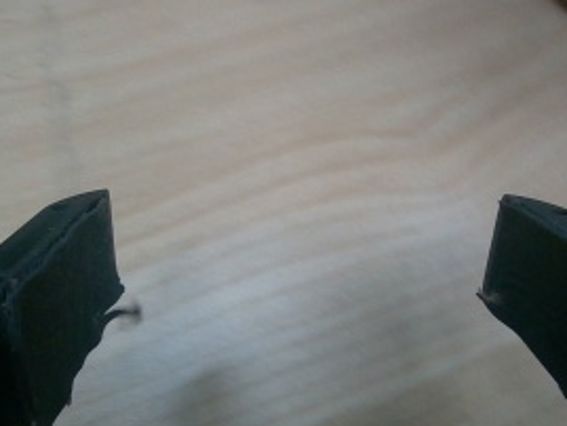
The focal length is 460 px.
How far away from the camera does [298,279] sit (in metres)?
0.130

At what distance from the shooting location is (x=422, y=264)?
13.0 cm

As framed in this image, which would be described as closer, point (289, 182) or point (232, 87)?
point (289, 182)

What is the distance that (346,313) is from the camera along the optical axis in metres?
0.123

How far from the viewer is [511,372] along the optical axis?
0.112 metres

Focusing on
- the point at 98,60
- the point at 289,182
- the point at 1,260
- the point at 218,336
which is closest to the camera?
the point at 1,260

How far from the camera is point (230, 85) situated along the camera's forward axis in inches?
7.18

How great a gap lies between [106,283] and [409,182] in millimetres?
97

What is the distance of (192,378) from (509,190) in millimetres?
107

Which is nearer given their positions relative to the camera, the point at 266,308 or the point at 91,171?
the point at 266,308

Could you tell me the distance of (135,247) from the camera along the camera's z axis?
0.462ft

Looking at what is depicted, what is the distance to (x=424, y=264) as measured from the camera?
0.426 ft

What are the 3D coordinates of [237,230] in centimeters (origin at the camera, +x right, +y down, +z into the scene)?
(-1.5, 0.6, 14.1)

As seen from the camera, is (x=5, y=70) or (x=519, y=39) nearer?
(x=519, y=39)

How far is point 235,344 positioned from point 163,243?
41 millimetres

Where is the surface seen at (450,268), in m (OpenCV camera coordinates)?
(0.046, 0.015, 0.129)

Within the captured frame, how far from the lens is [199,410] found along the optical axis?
0.368 feet

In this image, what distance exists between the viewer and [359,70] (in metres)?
0.180

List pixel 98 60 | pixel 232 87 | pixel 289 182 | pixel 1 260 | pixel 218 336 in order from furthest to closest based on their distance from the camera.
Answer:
pixel 98 60
pixel 232 87
pixel 289 182
pixel 218 336
pixel 1 260

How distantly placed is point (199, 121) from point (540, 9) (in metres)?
0.149

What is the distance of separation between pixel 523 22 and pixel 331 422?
173mm

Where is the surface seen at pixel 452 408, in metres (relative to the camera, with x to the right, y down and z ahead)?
(0.039, 0.045, 0.108)

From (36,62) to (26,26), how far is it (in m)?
0.036
